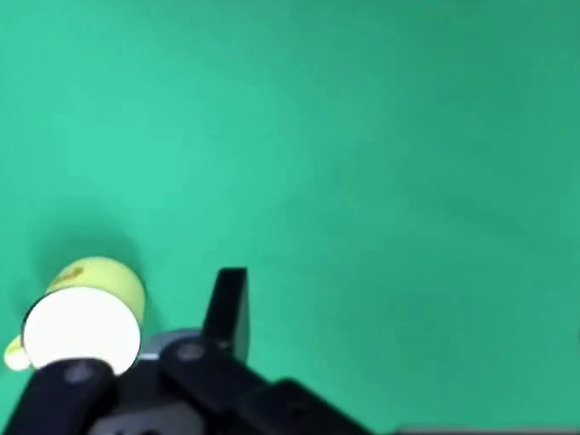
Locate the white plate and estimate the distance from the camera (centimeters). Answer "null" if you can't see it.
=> null
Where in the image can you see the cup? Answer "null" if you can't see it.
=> (103, 278)
